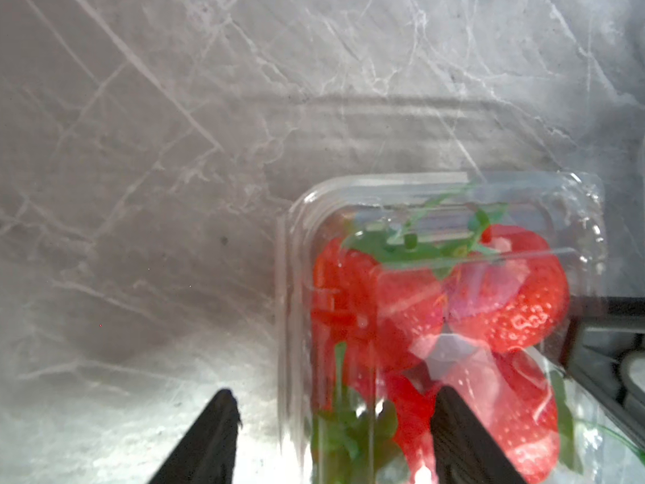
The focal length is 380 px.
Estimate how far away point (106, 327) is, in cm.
10.8
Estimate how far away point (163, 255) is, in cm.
11.2
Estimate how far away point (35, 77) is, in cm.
9.9
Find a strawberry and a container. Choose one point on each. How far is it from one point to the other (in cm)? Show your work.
Strawberry: at (509, 294), depth: about 10.7 cm
Container: at (426, 268), depth: about 10.1 cm
Difference in the image plane: about 2.6 cm
Depth difference = 10.7 - 10.1 = 0.6 cm
Straight-line distance = sqrt(difference in the image plane^2 + depth difference^2) = sqrt(2.6^2 + 0.6^2) = 2.7 cm
